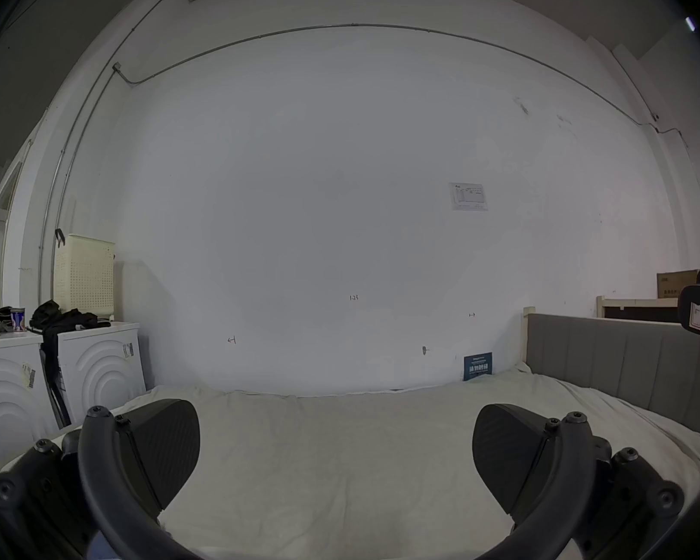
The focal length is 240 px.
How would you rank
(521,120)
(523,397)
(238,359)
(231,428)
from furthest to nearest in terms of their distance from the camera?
(521,120)
(238,359)
(523,397)
(231,428)

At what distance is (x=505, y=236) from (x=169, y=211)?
2001 millimetres

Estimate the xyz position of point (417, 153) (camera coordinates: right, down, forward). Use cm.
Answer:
(38.3, -70.9, 122.9)

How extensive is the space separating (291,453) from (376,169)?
1309mm

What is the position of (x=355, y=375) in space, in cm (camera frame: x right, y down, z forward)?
(3.1, 46.9, 114.9)

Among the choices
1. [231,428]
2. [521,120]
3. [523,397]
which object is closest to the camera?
[231,428]

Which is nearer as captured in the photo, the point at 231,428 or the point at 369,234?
the point at 231,428

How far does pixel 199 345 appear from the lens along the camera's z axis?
1.154 m

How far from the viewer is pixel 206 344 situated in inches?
45.47

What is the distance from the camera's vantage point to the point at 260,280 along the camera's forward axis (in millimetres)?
1181

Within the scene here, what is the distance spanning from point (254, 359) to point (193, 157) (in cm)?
129.7

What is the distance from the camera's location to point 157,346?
45.33 inches

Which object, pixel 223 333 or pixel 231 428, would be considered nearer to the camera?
pixel 231 428

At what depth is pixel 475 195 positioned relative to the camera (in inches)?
47.96

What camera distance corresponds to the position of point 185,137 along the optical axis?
1.231 metres

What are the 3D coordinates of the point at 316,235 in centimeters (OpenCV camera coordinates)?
(-16.7, -22.1, 119.7)

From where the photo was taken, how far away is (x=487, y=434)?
0.072 metres

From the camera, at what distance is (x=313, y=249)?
119.3cm

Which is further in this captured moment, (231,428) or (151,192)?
(151,192)

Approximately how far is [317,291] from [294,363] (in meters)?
0.382

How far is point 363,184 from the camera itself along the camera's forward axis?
121.5 centimetres

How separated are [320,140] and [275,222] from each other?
54.0cm

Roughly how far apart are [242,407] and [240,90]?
6.309 feet
